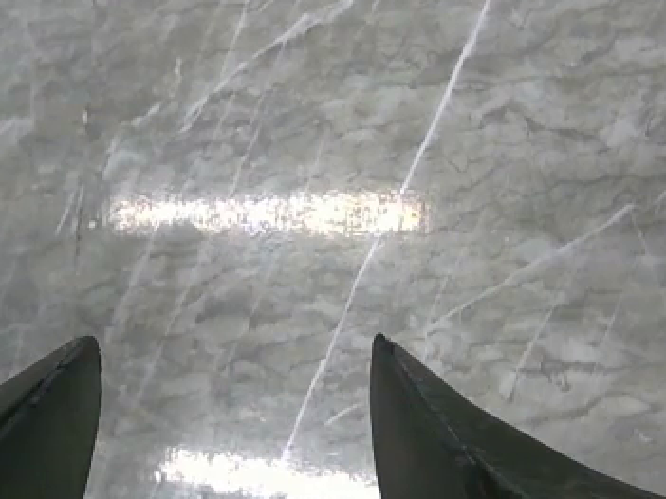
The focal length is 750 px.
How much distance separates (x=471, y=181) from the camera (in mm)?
315

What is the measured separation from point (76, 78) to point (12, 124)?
4.7 centimetres

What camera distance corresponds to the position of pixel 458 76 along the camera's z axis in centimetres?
32.0

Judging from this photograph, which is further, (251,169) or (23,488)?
(251,169)

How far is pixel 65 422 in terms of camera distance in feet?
0.393

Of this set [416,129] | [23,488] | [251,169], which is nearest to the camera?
[23,488]

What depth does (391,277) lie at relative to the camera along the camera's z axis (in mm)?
322

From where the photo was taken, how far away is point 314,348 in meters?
0.330

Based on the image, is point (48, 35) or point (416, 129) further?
point (48, 35)

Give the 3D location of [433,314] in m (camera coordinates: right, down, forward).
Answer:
(0.041, 0.027, 0.315)

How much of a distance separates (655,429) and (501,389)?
5.6 cm

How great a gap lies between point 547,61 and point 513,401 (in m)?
0.137

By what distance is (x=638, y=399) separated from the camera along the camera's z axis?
0.952ft

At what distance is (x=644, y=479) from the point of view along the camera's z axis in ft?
0.942

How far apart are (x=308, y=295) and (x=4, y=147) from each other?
0.193m

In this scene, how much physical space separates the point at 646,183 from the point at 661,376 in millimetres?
73

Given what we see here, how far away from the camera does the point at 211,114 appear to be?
354mm

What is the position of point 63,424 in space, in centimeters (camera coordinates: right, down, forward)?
(-4.4, 2.9, 11.8)

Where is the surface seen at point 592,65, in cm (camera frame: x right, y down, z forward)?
(10.1, -7.2, 30.5)

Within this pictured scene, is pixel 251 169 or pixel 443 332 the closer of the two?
pixel 443 332

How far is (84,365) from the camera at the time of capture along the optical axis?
13.2 cm

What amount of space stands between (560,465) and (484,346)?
22.2 centimetres

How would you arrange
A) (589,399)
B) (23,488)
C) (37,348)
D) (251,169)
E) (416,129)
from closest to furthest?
1. (23,488)
2. (589,399)
3. (416,129)
4. (251,169)
5. (37,348)
